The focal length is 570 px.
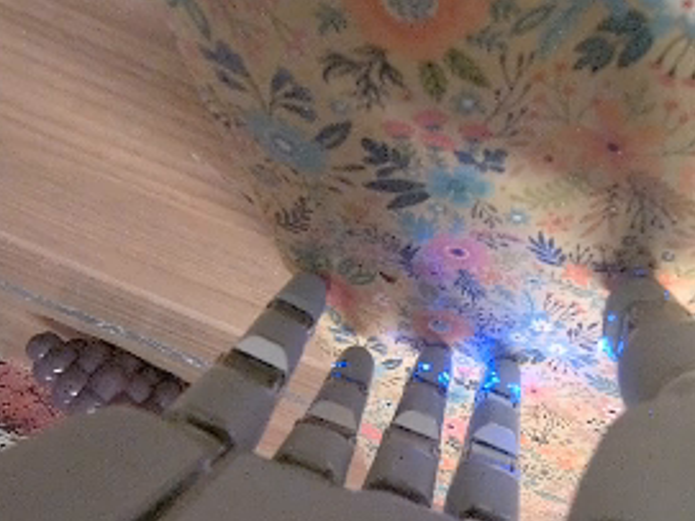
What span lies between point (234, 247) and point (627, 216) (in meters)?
0.146

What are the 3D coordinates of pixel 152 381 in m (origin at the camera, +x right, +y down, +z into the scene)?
(-0.129, 0.079, 0.411)

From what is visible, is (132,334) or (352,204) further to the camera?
(132,334)

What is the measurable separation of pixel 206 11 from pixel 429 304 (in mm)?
84

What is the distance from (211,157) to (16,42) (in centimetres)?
5.1

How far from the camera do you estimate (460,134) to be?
111mm

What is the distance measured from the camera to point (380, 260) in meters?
0.154

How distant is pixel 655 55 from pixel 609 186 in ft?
0.086

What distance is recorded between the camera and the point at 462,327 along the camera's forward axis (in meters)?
0.162

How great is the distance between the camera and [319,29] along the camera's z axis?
0.107 metres

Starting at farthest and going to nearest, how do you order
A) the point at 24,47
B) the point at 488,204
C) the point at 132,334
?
the point at 132,334
the point at 24,47
the point at 488,204

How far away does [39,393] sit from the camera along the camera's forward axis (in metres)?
0.611

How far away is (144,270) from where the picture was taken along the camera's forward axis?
27.3 centimetres

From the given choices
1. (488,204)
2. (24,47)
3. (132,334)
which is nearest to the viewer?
(488,204)

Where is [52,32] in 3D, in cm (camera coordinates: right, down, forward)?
(-6.9, -4.9, 16.2)

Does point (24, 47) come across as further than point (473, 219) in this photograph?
Yes

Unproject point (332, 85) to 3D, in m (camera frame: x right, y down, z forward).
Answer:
(-0.002, -0.030, 0.116)

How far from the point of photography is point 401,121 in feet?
0.377

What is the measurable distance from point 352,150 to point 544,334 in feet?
0.227

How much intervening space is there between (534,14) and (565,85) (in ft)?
0.041

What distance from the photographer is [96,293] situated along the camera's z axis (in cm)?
32.9

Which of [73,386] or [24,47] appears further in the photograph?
[73,386]

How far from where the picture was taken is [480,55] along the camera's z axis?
0.318 ft
